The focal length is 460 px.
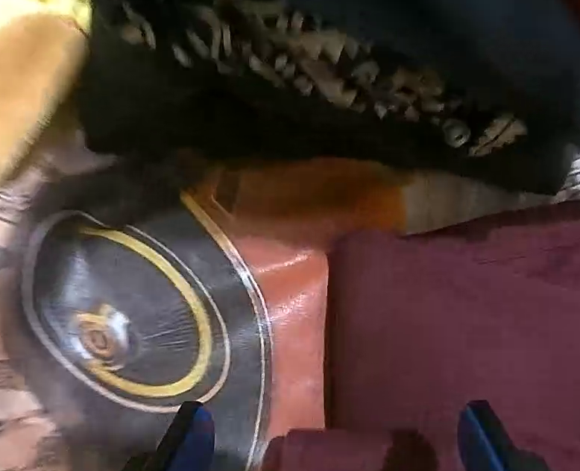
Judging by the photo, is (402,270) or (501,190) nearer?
(402,270)

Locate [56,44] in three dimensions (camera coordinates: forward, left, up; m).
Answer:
(0.155, 0.094, 0.079)

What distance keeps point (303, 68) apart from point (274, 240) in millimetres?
68

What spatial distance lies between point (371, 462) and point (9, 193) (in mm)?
151

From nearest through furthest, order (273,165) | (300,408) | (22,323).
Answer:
(22,323) → (300,408) → (273,165)

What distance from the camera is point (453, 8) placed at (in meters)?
0.09

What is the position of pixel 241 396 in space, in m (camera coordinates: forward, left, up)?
(0.156, 0.018, -0.057)

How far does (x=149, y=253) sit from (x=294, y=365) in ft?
0.23

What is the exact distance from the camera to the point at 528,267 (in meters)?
0.17

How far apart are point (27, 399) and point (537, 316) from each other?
0.19 m

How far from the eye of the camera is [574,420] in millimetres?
128

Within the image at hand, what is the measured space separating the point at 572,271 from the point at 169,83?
0.18 meters

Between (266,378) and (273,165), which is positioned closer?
(266,378)

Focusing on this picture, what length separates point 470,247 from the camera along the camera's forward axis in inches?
6.99

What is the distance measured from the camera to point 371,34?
112 millimetres

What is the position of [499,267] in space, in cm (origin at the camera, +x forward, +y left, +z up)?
(16.7, -8.2, -1.1)

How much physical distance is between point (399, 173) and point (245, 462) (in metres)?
0.14

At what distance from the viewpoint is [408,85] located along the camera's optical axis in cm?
14.0

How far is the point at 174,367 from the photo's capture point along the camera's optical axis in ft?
0.52

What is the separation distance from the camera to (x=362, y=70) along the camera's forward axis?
137 mm

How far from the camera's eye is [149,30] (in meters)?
0.14

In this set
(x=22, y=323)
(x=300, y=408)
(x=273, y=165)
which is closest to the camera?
(x=22, y=323)

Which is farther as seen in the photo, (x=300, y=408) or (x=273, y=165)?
(x=273, y=165)
